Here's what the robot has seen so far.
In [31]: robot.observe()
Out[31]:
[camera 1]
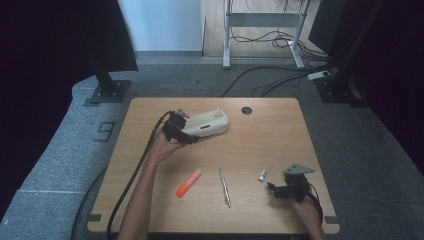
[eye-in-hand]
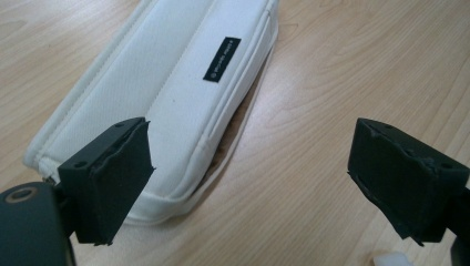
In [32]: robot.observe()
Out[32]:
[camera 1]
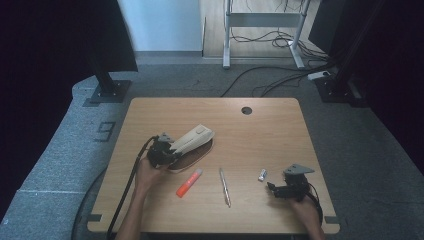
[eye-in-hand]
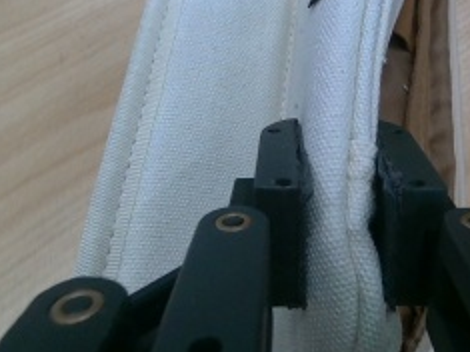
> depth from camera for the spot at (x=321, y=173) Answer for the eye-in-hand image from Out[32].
The camera is 0.095 meters from the spot at (x=321, y=173).
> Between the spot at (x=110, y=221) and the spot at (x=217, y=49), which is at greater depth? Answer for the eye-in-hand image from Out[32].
The spot at (x=217, y=49) is the more distant one.
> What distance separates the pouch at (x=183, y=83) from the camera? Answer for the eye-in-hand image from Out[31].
Estimated at 0.163 meters.
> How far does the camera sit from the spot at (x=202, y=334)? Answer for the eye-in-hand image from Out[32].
Depth: 0.055 meters.
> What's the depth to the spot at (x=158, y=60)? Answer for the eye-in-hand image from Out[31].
The camera is 0.167 meters from the spot at (x=158, y=60).
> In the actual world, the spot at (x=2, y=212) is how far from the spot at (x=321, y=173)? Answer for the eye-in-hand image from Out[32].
Best guess: 0.112 meters.
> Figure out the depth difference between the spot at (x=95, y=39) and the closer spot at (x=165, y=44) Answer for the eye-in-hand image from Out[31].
0.045 meters.
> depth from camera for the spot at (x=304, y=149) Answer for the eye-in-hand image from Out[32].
About 0.101 meters from the camera.
